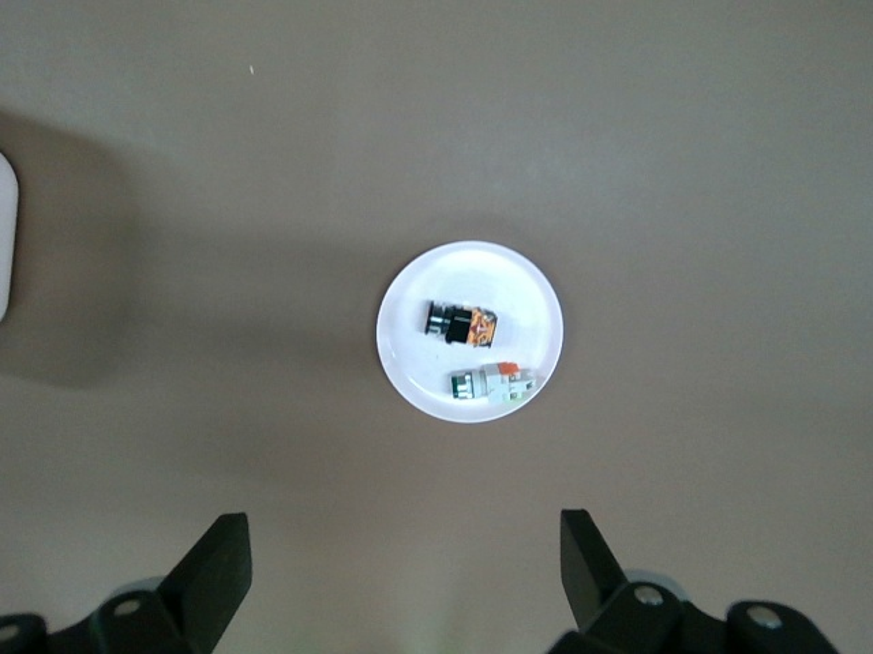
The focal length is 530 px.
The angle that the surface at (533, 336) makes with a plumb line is 86°.
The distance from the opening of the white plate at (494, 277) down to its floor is 11 mm.
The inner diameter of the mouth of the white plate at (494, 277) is 174 mm.
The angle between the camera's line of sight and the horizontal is 77°.
